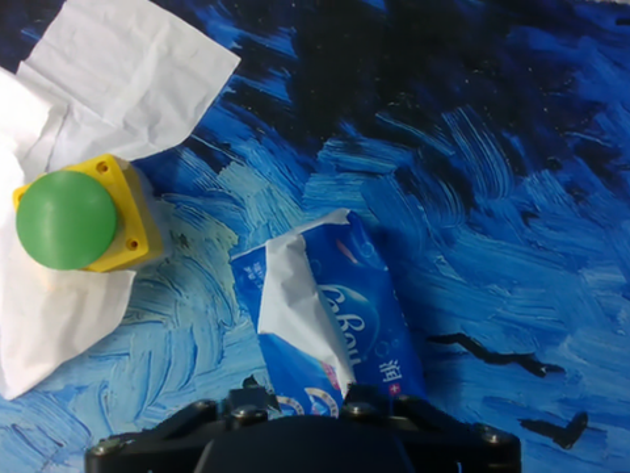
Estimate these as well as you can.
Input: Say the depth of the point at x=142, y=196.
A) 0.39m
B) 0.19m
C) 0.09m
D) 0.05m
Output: A) 0.39m
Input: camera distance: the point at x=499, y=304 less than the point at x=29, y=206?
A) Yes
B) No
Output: B) No
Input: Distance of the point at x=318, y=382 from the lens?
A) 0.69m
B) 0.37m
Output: B) 0.37m
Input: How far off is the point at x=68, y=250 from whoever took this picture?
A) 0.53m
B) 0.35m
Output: B) 0.35m
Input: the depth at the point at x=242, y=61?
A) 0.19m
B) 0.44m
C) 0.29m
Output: B) 0.44m
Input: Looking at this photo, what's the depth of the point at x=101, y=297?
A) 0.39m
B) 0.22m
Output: A) 0.39m
